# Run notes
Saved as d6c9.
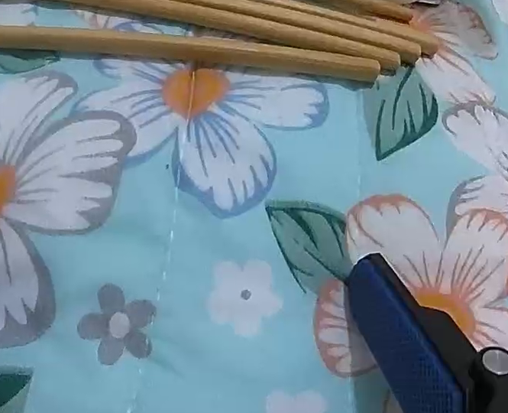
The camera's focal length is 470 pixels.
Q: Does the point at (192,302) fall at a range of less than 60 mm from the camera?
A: Nope
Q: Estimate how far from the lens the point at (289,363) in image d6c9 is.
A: 103 mm
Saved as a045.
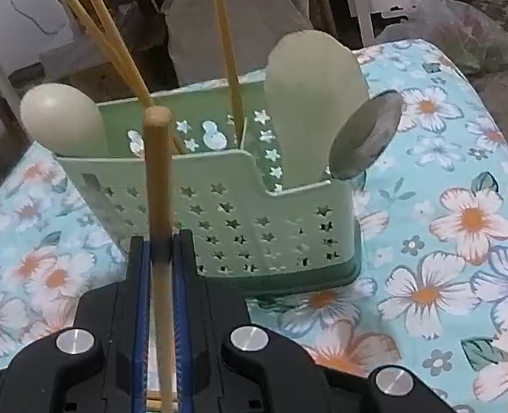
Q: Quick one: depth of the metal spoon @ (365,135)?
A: 218 mm
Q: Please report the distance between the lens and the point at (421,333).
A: 277 mm
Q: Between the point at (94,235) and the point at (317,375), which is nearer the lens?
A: The point at (317,375)
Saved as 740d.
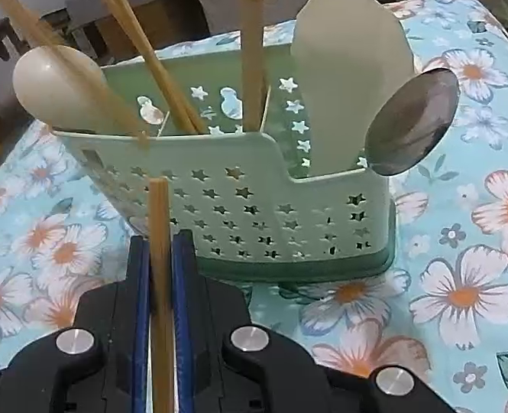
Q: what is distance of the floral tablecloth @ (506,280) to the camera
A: 252 mm
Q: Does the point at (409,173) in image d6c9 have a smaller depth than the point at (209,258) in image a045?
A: Yep
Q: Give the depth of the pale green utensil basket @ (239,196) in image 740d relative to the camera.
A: 245 mm
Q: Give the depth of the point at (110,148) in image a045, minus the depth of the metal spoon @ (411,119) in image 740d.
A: 146 mm
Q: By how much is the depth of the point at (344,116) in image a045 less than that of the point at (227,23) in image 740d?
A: 1182 mm
